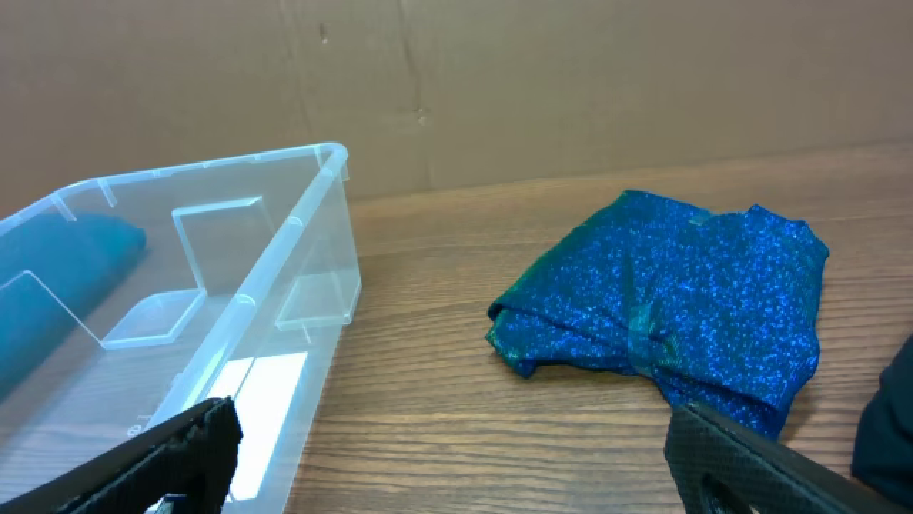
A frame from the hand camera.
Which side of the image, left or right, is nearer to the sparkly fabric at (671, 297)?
right
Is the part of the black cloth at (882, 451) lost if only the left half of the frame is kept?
yes
